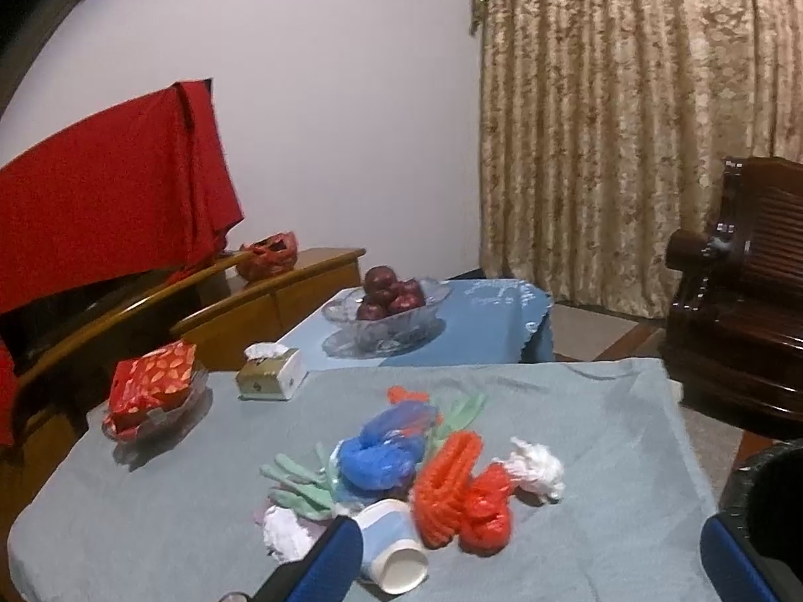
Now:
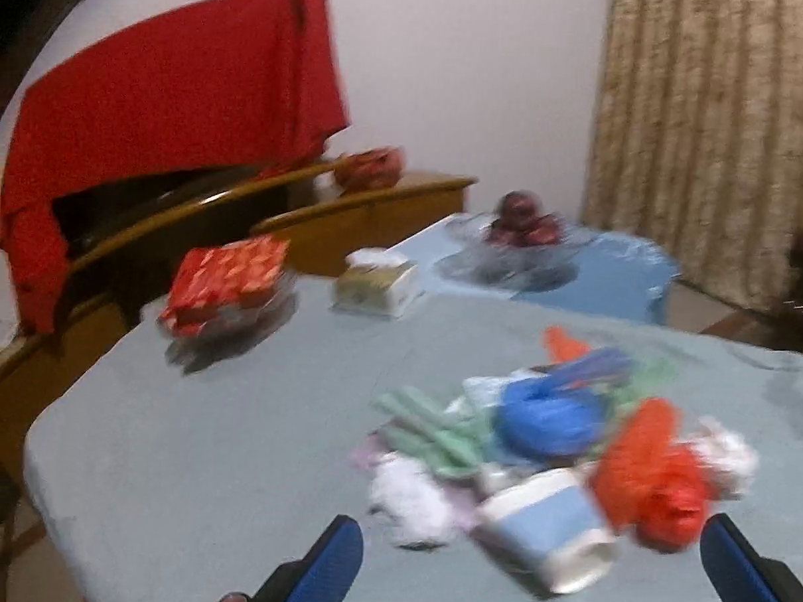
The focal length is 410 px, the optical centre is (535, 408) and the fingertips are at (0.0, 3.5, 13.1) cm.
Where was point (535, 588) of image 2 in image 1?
[378, 593]
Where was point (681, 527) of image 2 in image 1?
[487, 533]
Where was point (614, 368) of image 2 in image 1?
[416, 414]
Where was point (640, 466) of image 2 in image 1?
[437, 487]
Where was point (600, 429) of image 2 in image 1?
[413, 464]
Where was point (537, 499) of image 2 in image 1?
[366, 525]
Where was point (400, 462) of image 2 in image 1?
[279, 511]
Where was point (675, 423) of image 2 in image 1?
[472, 448]
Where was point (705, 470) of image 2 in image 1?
[519, 482]
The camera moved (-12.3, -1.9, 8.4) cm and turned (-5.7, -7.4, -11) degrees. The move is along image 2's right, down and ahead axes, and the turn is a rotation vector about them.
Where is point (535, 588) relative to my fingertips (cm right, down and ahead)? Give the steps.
In image 1: (378, 593)
Lens distortion: too large to triangulate
Depth by eye ~ 27.0 cm
Right of the camera ~ 0.0 cm
Down from the camera ~ 12.8 cm
From the fingertips = (right, down, depth) - fingertips = (0.0, 12.8, 27.0) - (0.0, 3.5, 13.1) = (0.0, 9.3, 13.9) cm
If I closed now, would that point be between the fingertips? no
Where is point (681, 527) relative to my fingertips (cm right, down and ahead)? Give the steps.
In image 1: (487, 533)
Lens distortion: too large to triangulate
Depth by eye ~ 27.9 cm
Right of the camera ~ 10.8 cm
Down from the camera ~ 8.8 cm
From the fingertips = (right, down, depth) - fingertips = (10.8, 8.8, 27.9) - (0.0, 3.5, 13.1) = (10.8, 5.3, 14.8) cm
If I closed now, would that point be between the fingertips? no
